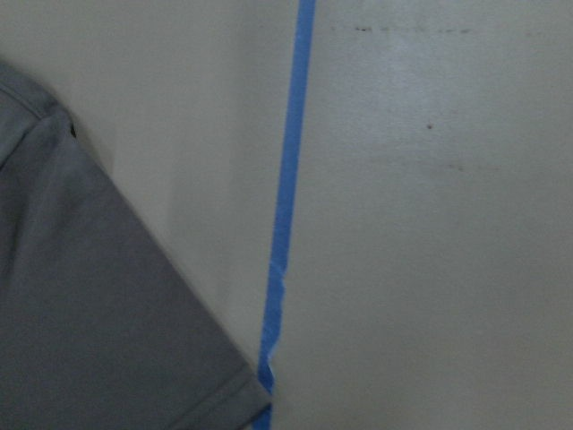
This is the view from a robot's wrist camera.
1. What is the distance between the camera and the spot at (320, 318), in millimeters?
I'd say 216 mm.
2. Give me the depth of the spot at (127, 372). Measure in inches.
It's about 8.8 in away.
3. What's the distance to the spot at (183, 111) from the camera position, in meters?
0.245 m, roughly.
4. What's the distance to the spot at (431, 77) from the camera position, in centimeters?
Around 23.1 cm.
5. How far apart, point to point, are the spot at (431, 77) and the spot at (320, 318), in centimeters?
Somewhere around 14.6 cm.
